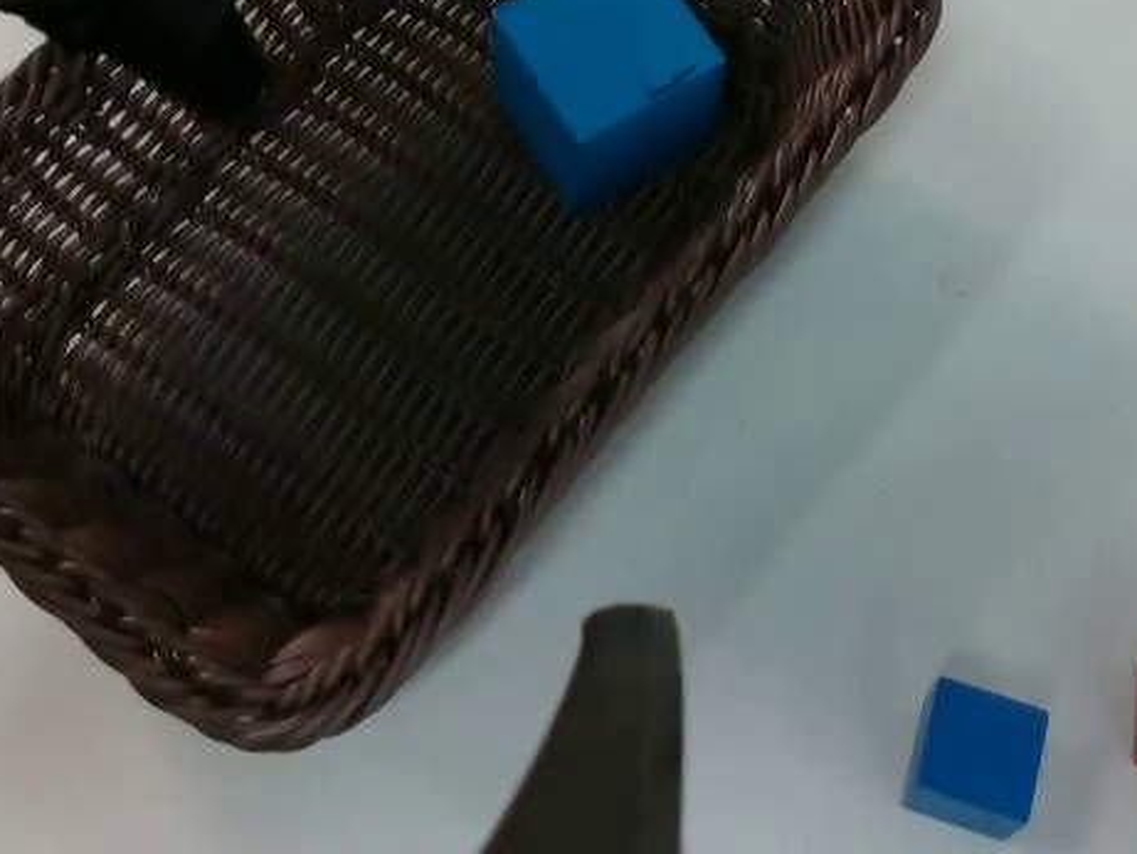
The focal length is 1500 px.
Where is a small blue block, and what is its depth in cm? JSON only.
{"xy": [607, 62], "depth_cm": 42.5}
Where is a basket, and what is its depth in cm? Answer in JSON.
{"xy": [250, 391], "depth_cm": 44.6}
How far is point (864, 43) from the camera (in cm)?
42.8
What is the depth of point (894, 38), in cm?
42.4
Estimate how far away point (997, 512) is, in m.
0.437
